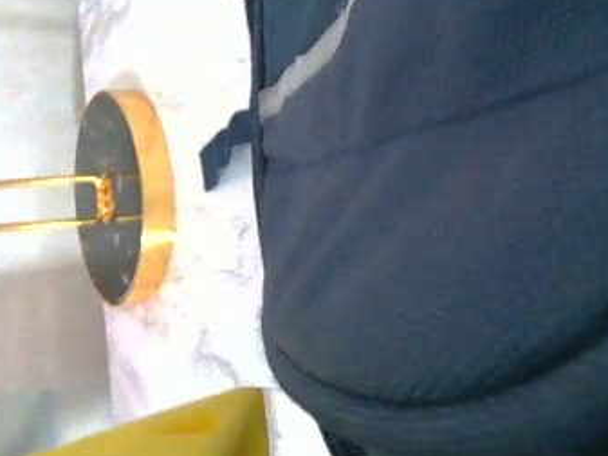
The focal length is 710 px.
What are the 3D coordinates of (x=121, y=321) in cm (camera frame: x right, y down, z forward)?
(-13.9, 7.1, 58.3)

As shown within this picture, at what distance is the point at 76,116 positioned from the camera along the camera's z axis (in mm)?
705

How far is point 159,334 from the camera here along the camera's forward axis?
0.52 meters

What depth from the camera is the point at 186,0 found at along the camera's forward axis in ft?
1.43

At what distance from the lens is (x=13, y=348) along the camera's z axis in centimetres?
65.2

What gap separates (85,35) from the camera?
61.6 cm

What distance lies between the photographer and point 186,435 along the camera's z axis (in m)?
0.08

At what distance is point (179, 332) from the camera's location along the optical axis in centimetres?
48.4

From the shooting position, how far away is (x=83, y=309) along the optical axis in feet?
2.25

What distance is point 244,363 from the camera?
40.9 centimetres

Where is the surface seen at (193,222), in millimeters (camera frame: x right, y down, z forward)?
(-66, -4, 452)

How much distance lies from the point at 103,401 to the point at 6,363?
9.2 cm

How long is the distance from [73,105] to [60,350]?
0.23 metres

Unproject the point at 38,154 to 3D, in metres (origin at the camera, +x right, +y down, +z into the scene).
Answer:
(-0.242, -0.070, 0.683)
